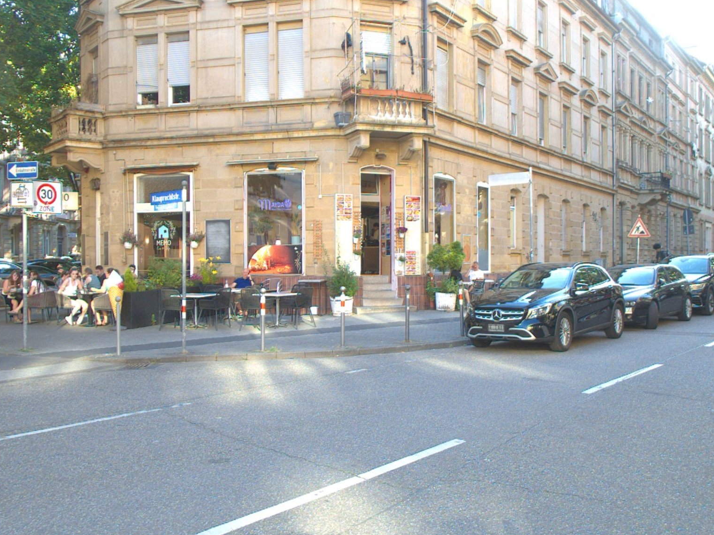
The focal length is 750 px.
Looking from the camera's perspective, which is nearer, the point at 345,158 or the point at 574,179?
the point at 345,158

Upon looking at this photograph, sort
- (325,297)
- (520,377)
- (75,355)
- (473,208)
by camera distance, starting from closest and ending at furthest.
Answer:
(520,377), (75,355), (325,297), (473,208)

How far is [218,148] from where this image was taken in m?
21.2

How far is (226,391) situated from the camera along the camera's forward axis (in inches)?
371

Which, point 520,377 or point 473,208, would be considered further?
point 473,208

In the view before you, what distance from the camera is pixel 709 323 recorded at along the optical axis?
58.3 feet

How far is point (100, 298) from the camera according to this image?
688 inches

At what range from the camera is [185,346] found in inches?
558

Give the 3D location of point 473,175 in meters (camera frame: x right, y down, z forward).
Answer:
(3.73, -2.81, 24.14)

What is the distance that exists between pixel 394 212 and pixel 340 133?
101 inches

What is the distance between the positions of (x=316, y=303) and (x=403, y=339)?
5.95m

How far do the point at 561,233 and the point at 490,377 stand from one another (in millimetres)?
22592

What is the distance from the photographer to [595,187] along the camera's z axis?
35.0 m

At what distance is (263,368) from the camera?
460 inches

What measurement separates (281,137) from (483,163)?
749cm

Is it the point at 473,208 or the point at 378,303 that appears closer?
the point at 378,303

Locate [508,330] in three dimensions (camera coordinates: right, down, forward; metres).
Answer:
(2.62, 1.03, 13.05)

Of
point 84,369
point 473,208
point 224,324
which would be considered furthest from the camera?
point 473,208

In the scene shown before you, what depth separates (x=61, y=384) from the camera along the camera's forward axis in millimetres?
10584

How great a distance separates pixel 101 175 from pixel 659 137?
117 feet

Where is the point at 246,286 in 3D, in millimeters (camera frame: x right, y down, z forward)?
(-2894, 472, 19780)

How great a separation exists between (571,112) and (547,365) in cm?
2348

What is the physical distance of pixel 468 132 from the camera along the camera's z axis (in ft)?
78.2
